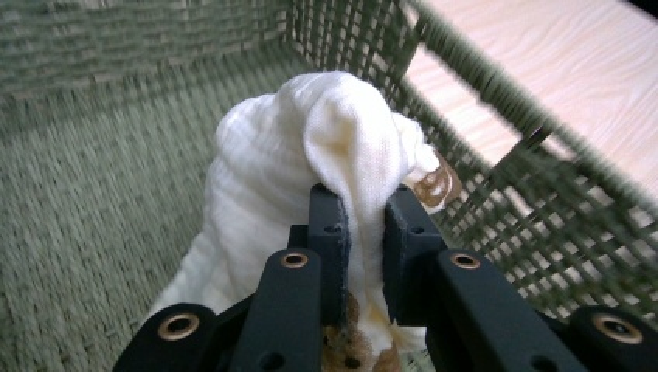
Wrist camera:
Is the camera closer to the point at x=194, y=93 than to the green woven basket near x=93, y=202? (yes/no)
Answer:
no
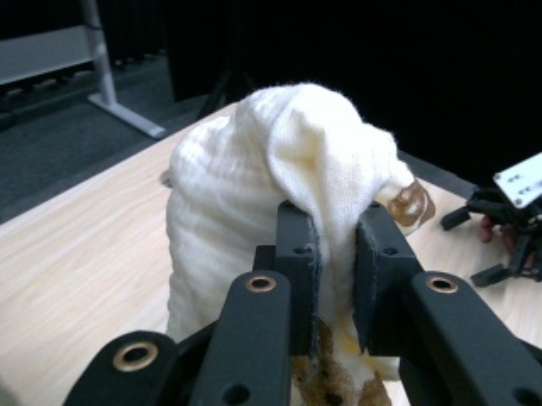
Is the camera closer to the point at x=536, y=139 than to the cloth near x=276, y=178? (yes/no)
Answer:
no
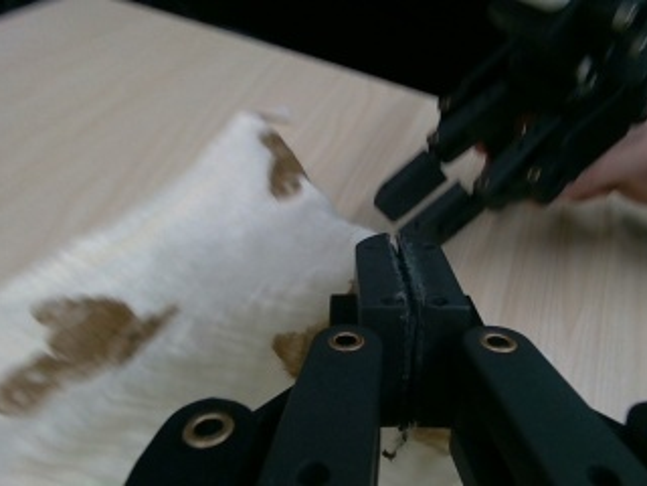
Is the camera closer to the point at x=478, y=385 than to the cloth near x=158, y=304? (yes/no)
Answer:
yes
